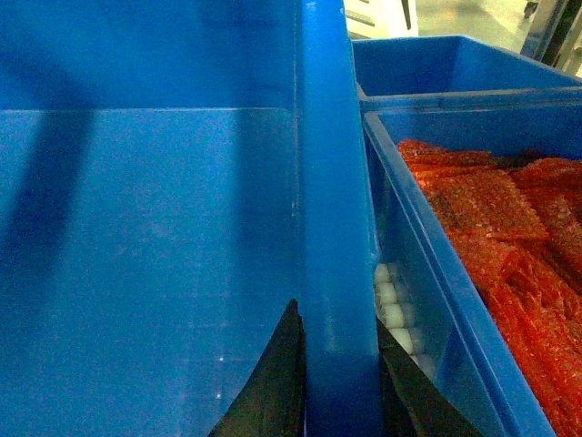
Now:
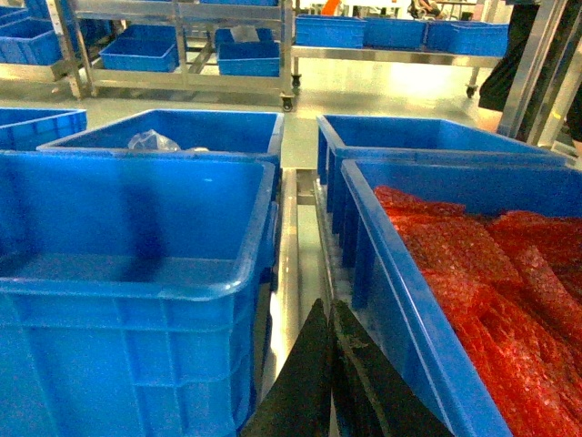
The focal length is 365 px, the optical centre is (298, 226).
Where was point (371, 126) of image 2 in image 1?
[384, 52]
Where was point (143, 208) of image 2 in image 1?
hidden
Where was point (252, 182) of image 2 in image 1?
hidden
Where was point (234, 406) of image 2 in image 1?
hidden
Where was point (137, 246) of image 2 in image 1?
hidden
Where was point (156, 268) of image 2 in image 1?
hidden
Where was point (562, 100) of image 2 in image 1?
out of view
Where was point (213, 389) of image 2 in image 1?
hidden
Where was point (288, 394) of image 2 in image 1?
on the gripper
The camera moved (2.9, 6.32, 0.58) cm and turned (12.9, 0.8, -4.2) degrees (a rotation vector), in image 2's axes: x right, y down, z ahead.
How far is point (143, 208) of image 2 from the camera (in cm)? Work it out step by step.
Same point in image 1: hidden, so can't triangulate
Estimated depth ≈ 54.5 cm
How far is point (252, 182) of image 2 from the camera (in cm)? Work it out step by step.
Same point in image 1: hidden, so can't triangulate
Estimated depth ≈ 53.2 cm
